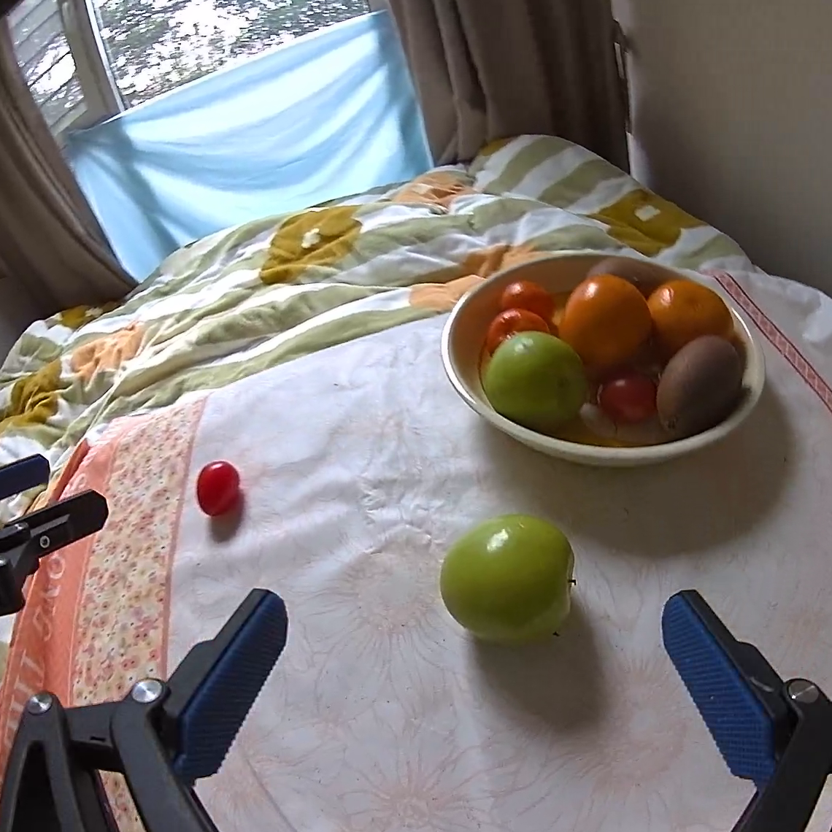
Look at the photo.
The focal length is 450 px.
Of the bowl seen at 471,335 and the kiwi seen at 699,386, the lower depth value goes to the kiwi.
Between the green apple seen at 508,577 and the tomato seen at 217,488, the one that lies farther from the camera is the tomato.
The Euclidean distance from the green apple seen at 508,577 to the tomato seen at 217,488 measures 19.5 cm.
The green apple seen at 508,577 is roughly 5.3 cm across.
